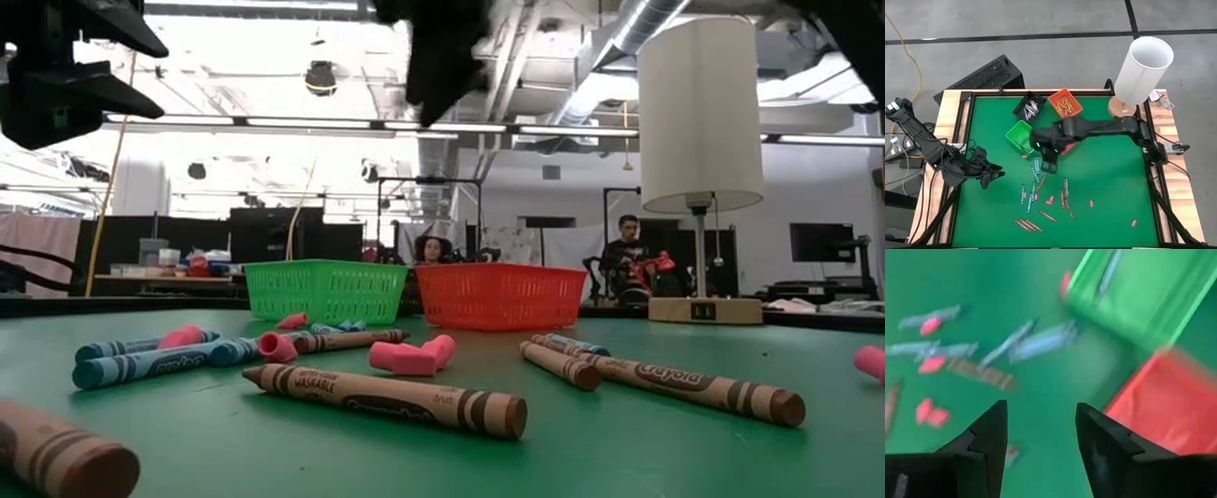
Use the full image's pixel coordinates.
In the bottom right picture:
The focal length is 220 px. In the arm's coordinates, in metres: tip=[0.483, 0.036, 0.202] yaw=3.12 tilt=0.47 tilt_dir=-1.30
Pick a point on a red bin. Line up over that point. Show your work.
Red bin: pixel (1178, 408)
Going straight down, the gripper lands at: (1050, 401)
Offset right in the image: about 0.147 m
Offset up in the image: about -0.007 m
Image right, in the arm's axes = (cos(yaw), sin(yaw)) = (cos(3.12), sin(3.12)) = (-1.000, 0.022)
Image up, in the arm's axes = (-sin(yaw), cos(yaw)) = (-0.022, -1.000)
Move = offset right * image right + offset up * image up = 0.147 * (-1.000, 0.022) + (-0.007) * (-0.022, -1.000) = (-0.147, 0.010) m
New position = tip + move = (0.483, 0.036) + (-0.147, 0.010) = (0.336, 0.046) m
Length of the move = sqrt((-0.147)^2 + 0.010^2) = 0.147 m
Lined up to begin with (within 0.02 m)? 0.147 >= 0.02, so no
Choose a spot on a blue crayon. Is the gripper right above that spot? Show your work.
Blue crayon: pixel (1109, 269)
Going straight down, the gripper lands at: (1050, 401)
Offset right in the image: about 0.068 m
Offset up in the image: about 0.148 m
Image right, in the arm's axes = (cos(yaw), sin(yaw)) = (cos(3.12), sin(3.12)) = (-1.000, 0.022)
Image up, in the arm's axes = (-sin(yaw), cos(yaw)) = (-0.022, -1.000)
Move = offset right * image right + offset up * image up = 0.068 * (-1.000, 0.022) + 0.148 * (-0.022, -1.000) = (-0.071, -0.147) m
New position = tip + move = (0.483, 0.036) + (-0.071, -0.147) = (0.412, -0.111) m
Length of the move = sqrt((-0.071)^2 + (-0.147)^2) = 0.163 m
Lined up (within 0.02 m)? 0.163 >= 0.02, so no
